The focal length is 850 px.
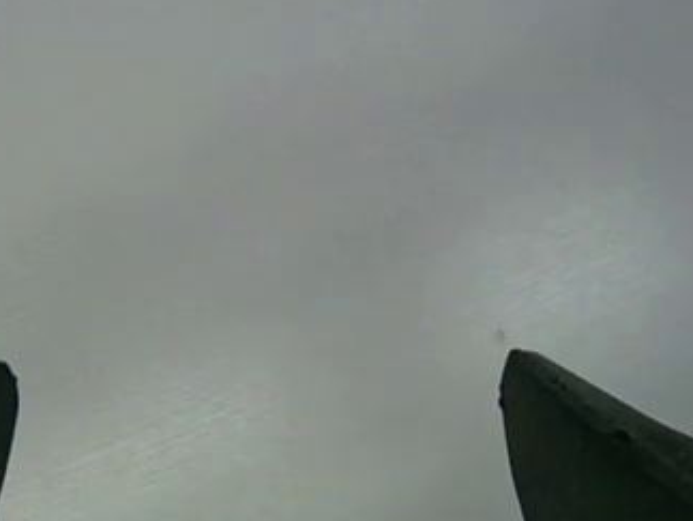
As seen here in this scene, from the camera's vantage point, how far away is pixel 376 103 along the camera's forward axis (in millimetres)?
358

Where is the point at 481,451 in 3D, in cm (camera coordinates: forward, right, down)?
(32.8, 5.1, 7.3)

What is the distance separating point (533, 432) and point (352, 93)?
24.8cm

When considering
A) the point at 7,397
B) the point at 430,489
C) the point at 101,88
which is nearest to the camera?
the point at 7,397

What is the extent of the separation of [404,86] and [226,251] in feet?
0.334

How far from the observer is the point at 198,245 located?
359mm

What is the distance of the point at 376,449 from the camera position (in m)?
0.334

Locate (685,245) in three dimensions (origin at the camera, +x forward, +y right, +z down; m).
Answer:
(0.331, 0.128, -0.006)

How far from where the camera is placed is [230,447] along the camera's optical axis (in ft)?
1.121

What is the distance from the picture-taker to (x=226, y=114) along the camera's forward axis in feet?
1.205

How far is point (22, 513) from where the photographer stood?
34.9 cm

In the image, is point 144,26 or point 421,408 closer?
point 421,408

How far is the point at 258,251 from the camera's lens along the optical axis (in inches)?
13.96

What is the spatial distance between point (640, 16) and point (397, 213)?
0.409 feet

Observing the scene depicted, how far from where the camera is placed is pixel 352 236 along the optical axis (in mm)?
350

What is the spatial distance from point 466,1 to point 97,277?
0.644 feet

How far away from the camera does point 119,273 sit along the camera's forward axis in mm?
362

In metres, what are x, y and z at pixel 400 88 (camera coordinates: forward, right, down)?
(0.358, 0.022, -0.072)

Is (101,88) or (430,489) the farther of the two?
(101,88)

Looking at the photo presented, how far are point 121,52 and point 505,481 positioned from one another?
9.74 inches

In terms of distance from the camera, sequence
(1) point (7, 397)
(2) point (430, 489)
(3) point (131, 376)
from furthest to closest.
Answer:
(3) point (131, 376) → (2) point (430, 489) → (1) point (7, 397)

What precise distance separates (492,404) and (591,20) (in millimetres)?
160
